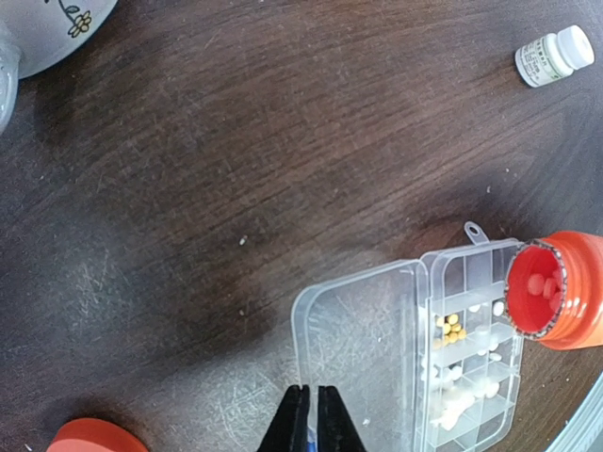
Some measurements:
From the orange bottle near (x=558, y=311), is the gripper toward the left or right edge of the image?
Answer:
left
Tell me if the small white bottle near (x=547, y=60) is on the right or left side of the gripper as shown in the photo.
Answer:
right
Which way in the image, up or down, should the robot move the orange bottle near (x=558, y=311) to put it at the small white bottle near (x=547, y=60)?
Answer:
up
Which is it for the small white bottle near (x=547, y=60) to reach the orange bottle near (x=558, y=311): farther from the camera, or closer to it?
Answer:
closer
